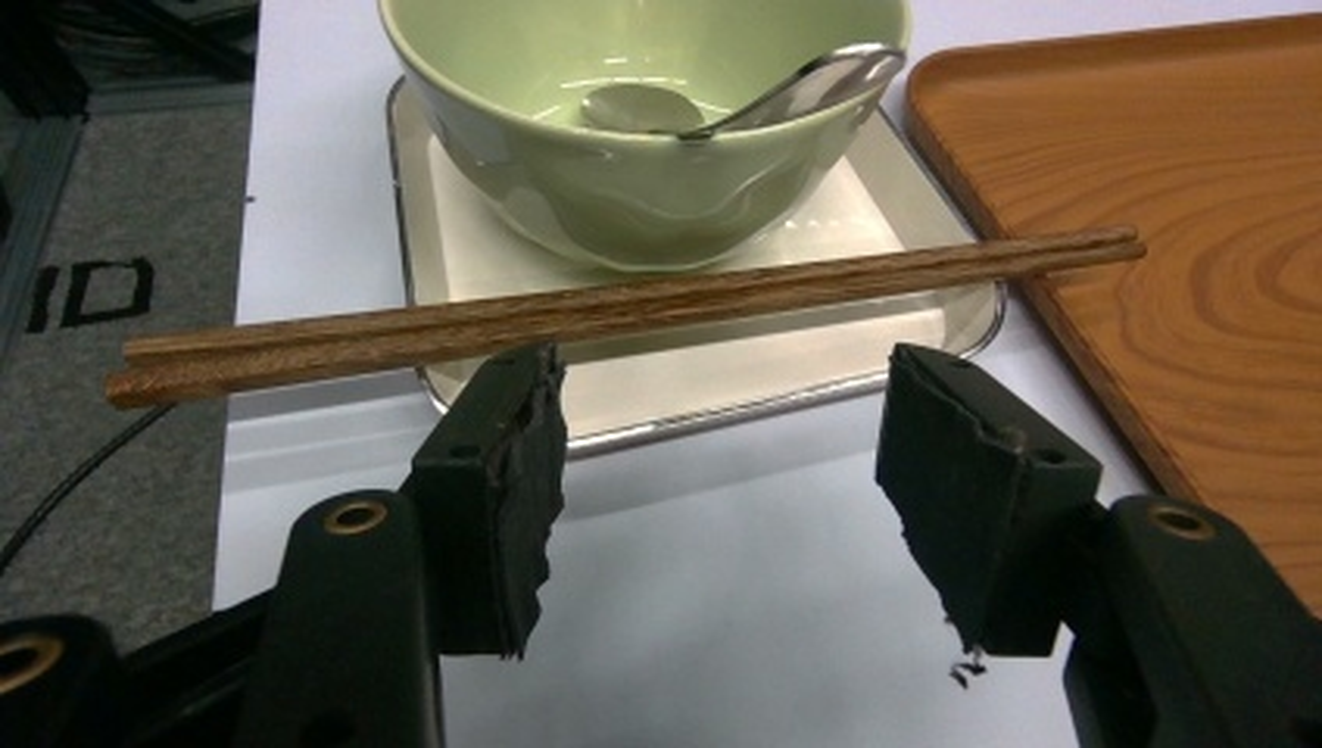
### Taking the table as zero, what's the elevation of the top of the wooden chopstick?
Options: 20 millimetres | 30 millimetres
30 millimetres

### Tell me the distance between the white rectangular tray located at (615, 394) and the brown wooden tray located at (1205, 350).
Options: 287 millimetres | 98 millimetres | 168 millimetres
168 millimetres

